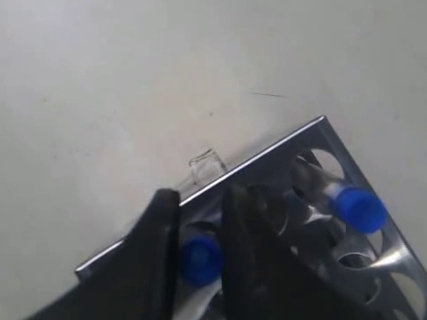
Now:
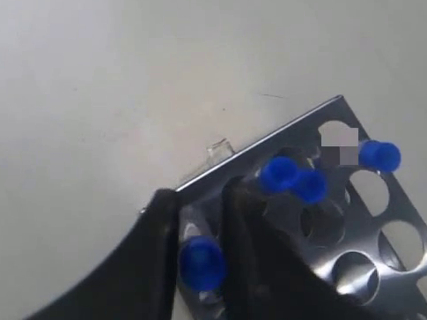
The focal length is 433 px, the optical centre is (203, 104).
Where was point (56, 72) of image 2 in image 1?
[23, 81]
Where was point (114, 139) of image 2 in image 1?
[87, 154]
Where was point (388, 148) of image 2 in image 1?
[367, 203]
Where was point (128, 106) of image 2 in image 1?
[102, 115]
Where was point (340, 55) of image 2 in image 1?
[351, 41]
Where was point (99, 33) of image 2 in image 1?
[68, 34]
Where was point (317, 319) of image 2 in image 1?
on the gripper
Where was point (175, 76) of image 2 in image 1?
[155, 78]
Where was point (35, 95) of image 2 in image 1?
[1, 108]
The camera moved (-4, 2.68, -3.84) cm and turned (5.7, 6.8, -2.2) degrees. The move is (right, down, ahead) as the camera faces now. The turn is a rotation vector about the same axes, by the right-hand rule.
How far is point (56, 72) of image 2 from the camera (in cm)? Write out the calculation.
In image 1: (23, 81)
Lens distortion: small
Without the rotation = (23, 81) rotated by (-5.7, -6.8, 2.2) degrees = (-40, 116)
Shift in x = -40 - 56 = -96 px
Pixels from centre = -40 - 203 = -243 px
Depth = (focal length * move right - pixels from centre * move ahead) / shift = (433 * (-4) - (-243) * (-3.84)) / (-96) = (-1732 - 933.12) / (-96) = -2665.12 / (-96) = 27.8 cm
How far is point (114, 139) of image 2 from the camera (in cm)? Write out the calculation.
In image 1: (87, 154)
Lens distortion: small
Without the rotation = (87, 154) rotated by (-5.7, -6.8, 2.2) degrees = (25, 196)
Shift in x = 25 - 114 = -89 px
Pixels from centre = 25 - 203 = -178 px
Depth = (focal length * move right - pixels from centre * move ahead) / shift = (433 * (-4) - (-178) * (-3.84)) / (-89) = (-1732 - 683.52) / (-89) = -2415.52 / (-89) = 27.1 cm
